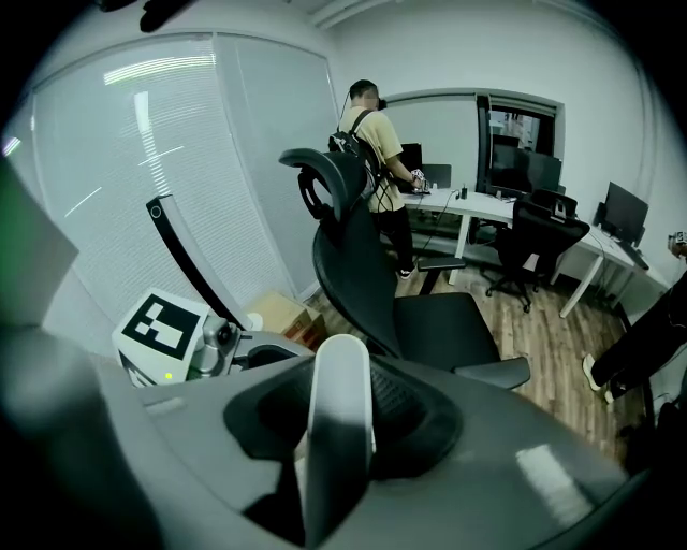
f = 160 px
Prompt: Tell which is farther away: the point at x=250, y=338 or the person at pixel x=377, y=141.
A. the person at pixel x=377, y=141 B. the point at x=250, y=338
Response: A

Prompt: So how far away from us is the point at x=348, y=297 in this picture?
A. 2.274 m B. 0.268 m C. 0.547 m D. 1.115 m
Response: B

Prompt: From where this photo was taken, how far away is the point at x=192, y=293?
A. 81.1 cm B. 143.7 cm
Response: A

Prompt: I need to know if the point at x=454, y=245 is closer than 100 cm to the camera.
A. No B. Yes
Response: A

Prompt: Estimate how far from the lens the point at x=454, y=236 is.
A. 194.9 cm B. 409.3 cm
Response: A

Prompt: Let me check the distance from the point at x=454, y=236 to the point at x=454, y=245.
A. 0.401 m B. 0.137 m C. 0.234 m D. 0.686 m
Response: C

